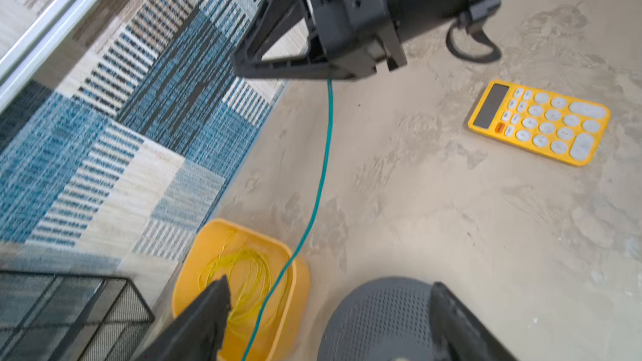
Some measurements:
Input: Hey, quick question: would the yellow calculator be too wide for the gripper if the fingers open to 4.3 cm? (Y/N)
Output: Y
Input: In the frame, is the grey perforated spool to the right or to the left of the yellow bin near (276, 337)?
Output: right
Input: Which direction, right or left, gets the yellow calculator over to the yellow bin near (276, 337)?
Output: left
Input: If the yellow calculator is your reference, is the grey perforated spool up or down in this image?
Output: down
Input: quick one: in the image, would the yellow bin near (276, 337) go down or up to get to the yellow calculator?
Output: up
